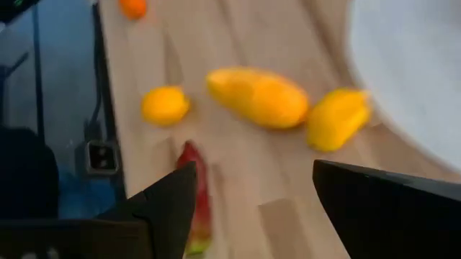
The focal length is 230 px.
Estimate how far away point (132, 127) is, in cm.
35.5
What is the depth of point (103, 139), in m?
0.35
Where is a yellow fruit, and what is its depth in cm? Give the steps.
Pixel: (166, 104)
Edge pixels: (141, 105), (189, 105)
Apparent size = 189 - 141 = 48 px
True size ~ 6.2 cm
Distance from the camera = focal length * true size / apparent size = 230 * 6.2 / 48 = 29.7 cm
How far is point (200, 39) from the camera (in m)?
0.34
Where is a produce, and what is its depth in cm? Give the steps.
Pixel: (340, 114)
Edge pixels: (309, 144), (364, 92)
Apparent size = sqrt((364 - 309)**2 + (144 - 92)**2) = 76 px
True size ~ 7.2 cm
Distance from the camera = focal length * true size / apparent size = 230 * 7.2 / 76 = 21.8 cm
